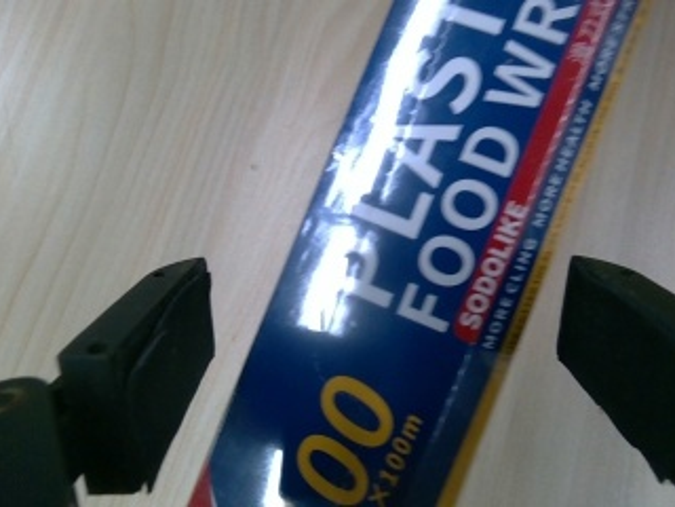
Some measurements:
I need to know if the spot at (612, 134) is closer than 30 centimeters to the camera. Write 1 for yes and 0 for no. 1
I need to know if the spot at (36, 210) is closer than 11 centimeters to the camera. Write 1 for yes and 0 for no. 0
I need to know if the spot at (541, 358) is closer than 9 centimeters to the camera. Write 1 for yes and 0 for no. 0
I need to know if the spot at (146, 212) is closer than 10 centimeters to the camera. Write 1 for yes and 0 for no. 0
I need to know if the spot at (264, 178) is closer than 50 centimeters to the camera. Write 1 for yes and 0 for no. 1
I need to know if the spot at (237, 307) is closer than 33 centimeters to the camera. Write 1 for yes and 0 for no. 1
